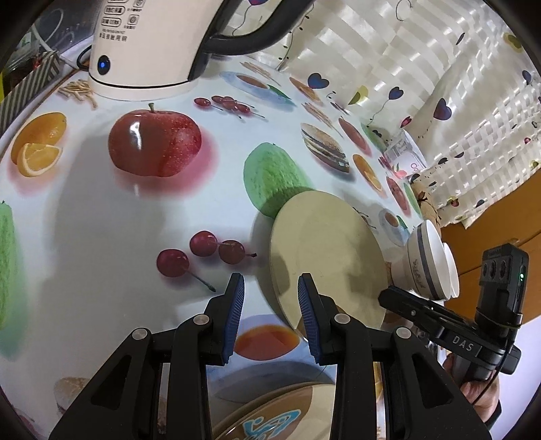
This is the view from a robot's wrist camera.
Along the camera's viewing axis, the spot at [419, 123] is 42.7 centimetres out.
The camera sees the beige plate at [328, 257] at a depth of 17.8 centimetres.
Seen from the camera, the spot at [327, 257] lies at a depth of 17.7 centimetres.
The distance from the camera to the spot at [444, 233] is 83.3 centimetres.
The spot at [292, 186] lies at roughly 20.3 centimetres from the camera.
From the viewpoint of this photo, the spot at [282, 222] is 15.6 centimetres away.
